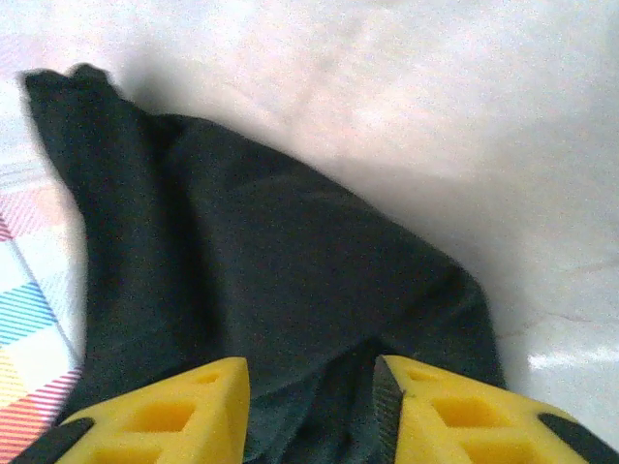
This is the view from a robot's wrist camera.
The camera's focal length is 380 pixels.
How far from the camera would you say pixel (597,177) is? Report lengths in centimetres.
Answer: 10.7 centimetres
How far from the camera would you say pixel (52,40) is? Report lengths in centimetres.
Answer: 29.0 centimetres
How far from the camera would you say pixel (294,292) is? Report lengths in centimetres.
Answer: 13.9 centimetres
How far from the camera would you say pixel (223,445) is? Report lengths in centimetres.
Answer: 6.9 centimetres
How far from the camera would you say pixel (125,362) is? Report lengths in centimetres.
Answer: 16.7 centimetres
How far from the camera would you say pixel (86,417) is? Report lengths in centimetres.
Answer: 6.3 centimetres
